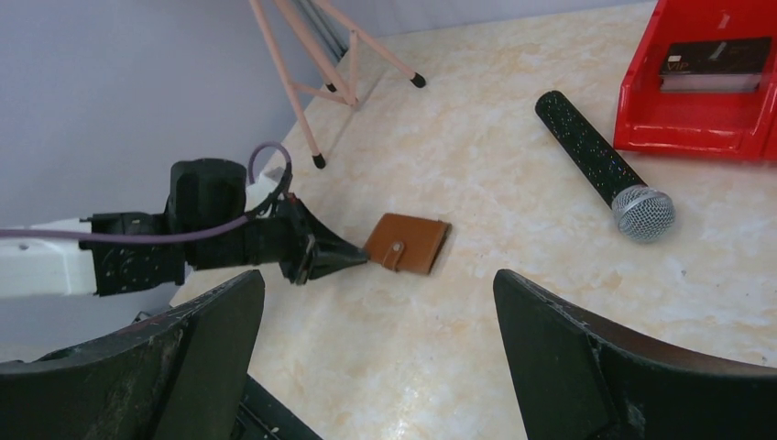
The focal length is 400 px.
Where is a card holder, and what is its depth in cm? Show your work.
Position in the image: (408, 243)
Edges: (402, 271), (410, 216)
Span in pixels = sqrt((410 - 402)^2 + (271 - 216)^2) = 56 px
Physical span: about 7.6 cm
Depth = focal length * physical span / span in pixels = 400 * 7.6 / 56 = 54.3 cm
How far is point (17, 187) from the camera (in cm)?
59.2
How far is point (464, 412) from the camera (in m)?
0.39
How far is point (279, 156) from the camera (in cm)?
82.9
